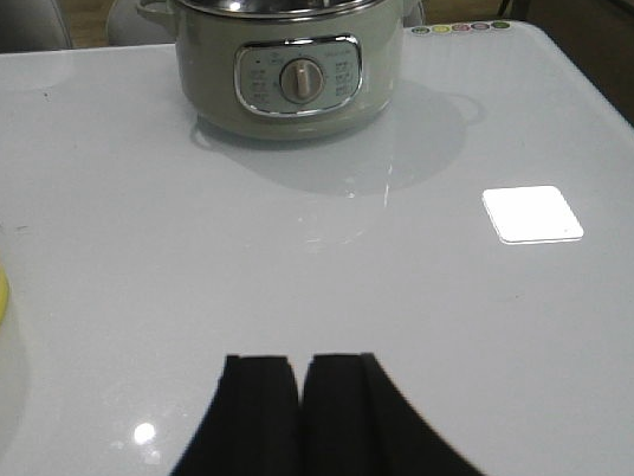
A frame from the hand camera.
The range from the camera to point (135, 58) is 0.794 meters.
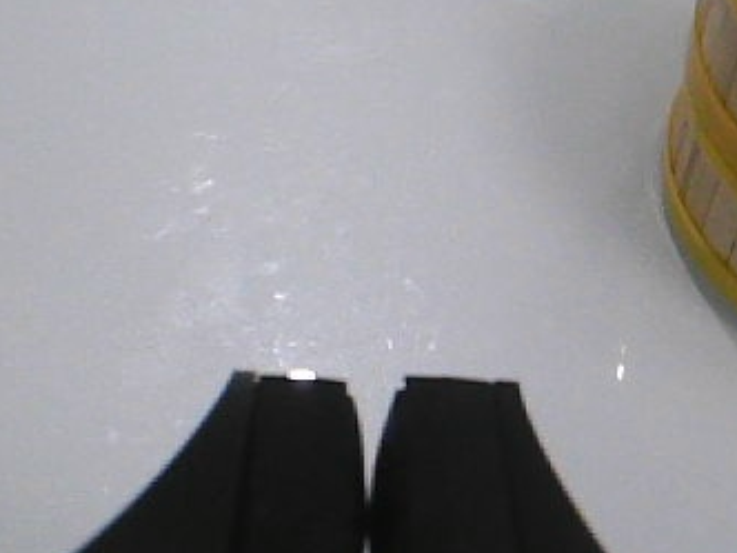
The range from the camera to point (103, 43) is 0.538 meters.
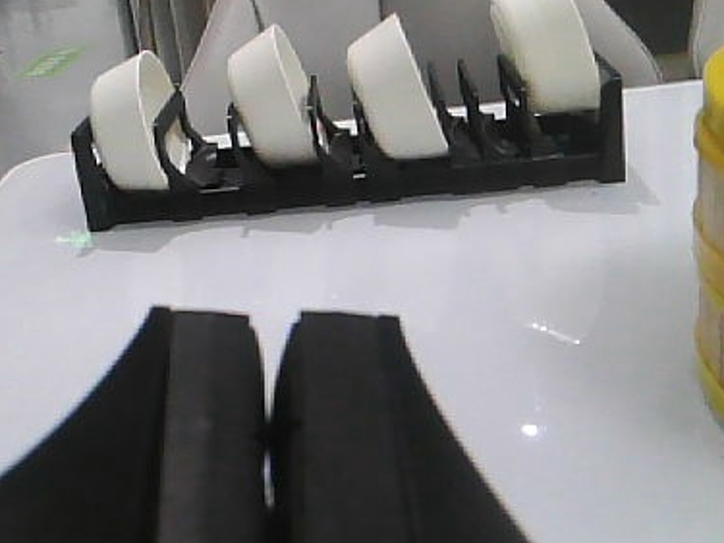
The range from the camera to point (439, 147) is 0.698 meters.
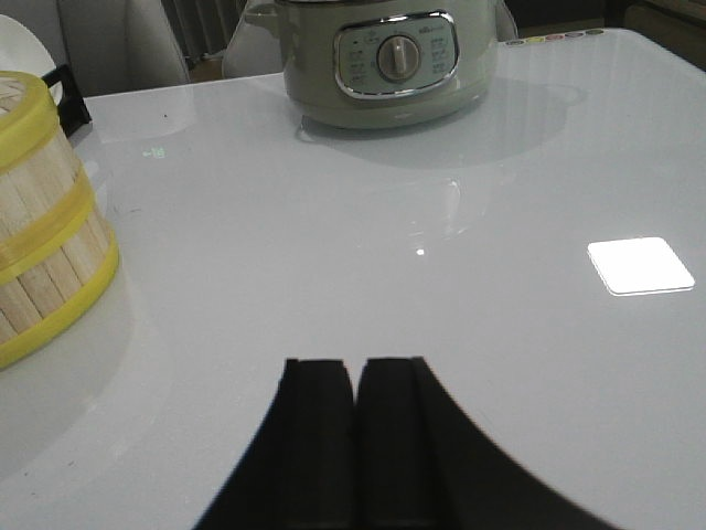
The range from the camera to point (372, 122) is 0.567 meters.
